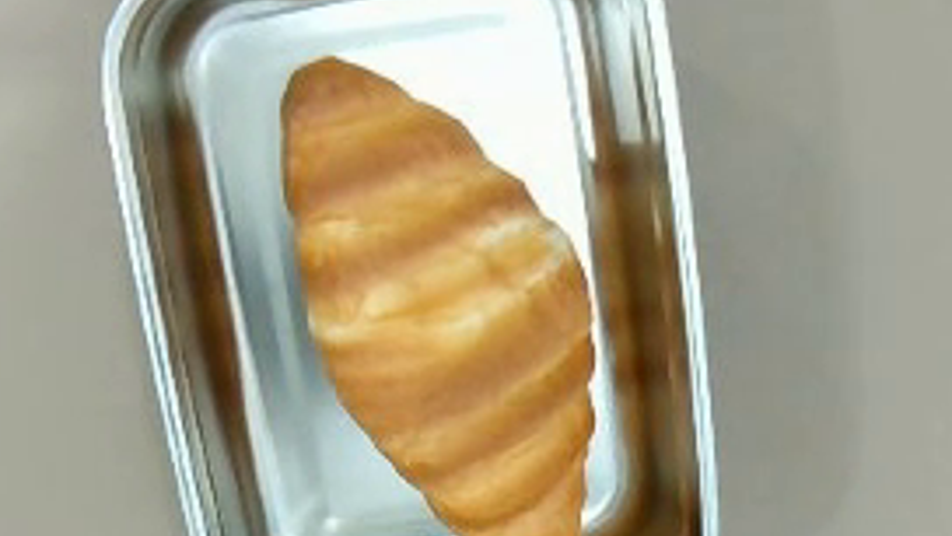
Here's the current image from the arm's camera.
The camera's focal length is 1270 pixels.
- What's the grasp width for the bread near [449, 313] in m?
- Looks like 0.067 meters.
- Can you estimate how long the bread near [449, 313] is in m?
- close to 0.118 meters
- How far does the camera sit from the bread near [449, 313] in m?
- Somewhere near 0.297 meters.
